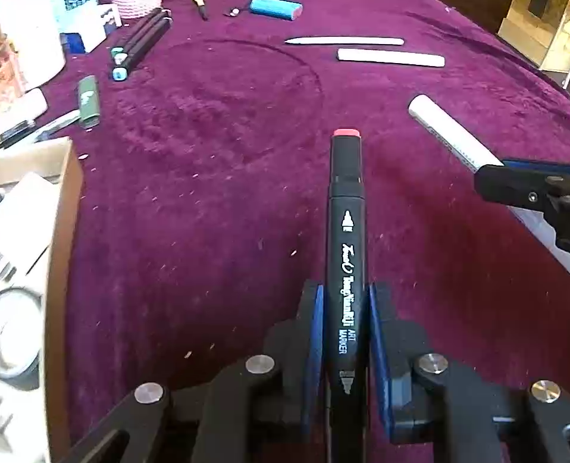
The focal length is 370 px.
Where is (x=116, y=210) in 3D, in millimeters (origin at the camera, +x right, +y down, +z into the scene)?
(-118, -12, 236)

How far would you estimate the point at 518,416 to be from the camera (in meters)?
0.060

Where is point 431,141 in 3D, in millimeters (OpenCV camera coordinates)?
(123, -75, 285)

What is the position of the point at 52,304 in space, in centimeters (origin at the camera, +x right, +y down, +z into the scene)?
(-12.7, 4.2, 16.7)

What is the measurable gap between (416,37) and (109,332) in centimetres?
48.5

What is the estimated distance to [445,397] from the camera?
2.60 inches

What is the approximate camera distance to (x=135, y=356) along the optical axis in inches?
7.03

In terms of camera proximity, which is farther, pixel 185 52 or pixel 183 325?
pixel 185 52

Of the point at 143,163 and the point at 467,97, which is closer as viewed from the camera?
the point at 143,163

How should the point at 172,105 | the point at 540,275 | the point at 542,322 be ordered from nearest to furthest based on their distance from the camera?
the point at 542,322
the point at 540,275
the point at 172,105

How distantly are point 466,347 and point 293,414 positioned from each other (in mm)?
149

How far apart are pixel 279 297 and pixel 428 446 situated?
4.43 inches

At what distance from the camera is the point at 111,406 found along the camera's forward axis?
16.0 centimetres

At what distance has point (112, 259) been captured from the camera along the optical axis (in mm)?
213

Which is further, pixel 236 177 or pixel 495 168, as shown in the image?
pixel 236 177

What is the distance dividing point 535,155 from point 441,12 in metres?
0.365

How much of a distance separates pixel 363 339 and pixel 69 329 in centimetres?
17.1

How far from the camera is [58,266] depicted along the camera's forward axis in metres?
0.185

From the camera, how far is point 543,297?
195 mm

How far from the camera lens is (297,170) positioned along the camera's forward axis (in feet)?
0.859

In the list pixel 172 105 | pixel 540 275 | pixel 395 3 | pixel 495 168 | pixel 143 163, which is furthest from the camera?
pixel 395 3

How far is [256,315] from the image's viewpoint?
0.196 metres
